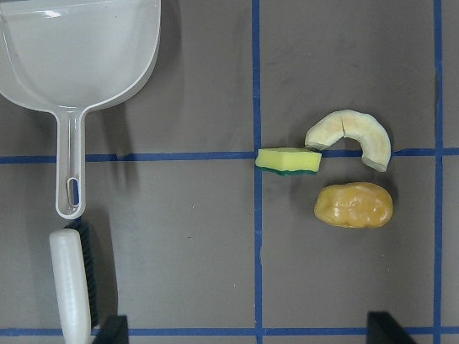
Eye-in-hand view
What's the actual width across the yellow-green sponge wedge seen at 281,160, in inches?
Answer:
1.4
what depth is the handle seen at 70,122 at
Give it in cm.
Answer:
45.6
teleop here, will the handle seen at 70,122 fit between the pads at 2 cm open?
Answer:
No
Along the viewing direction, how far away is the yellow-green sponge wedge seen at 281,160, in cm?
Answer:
47.3
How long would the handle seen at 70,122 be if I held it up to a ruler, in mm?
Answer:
124
